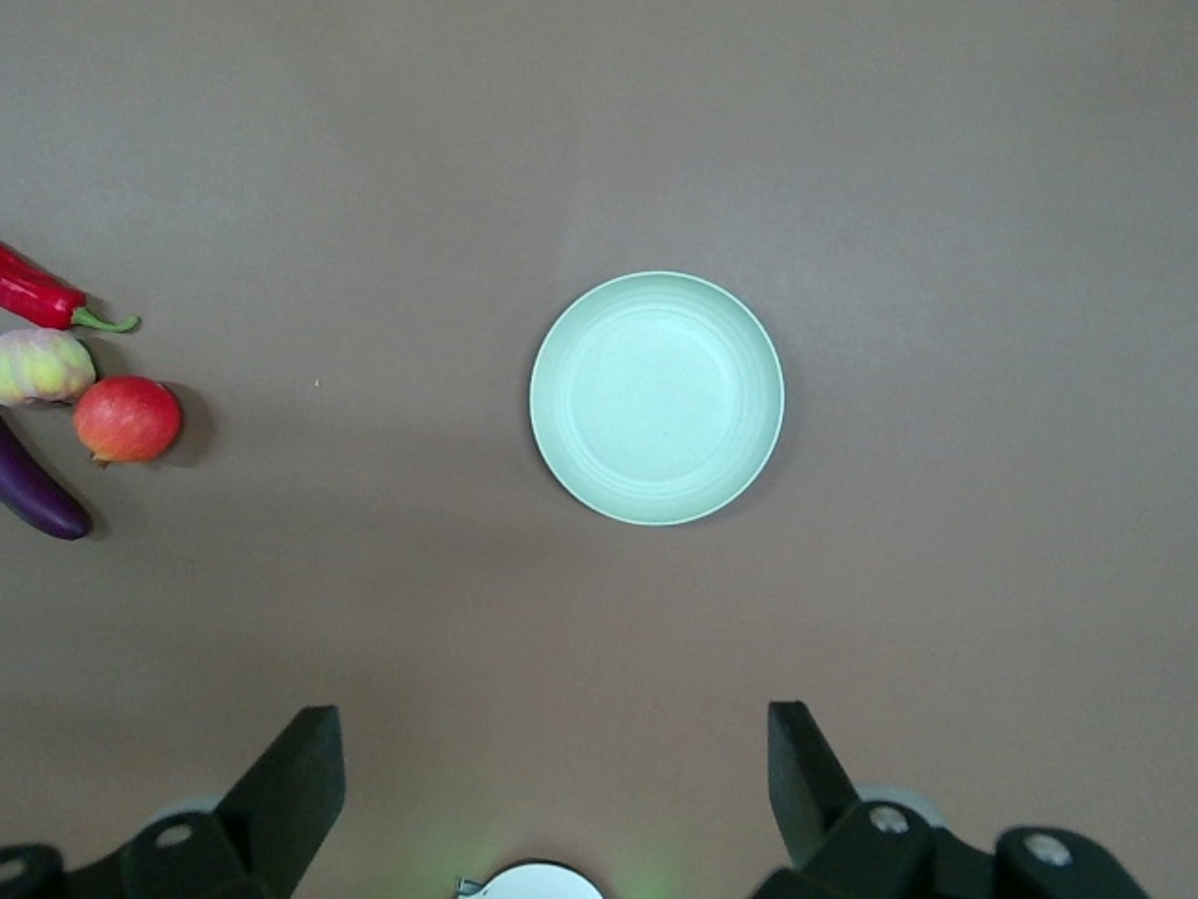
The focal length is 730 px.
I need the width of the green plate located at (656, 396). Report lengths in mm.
About 226 mm.
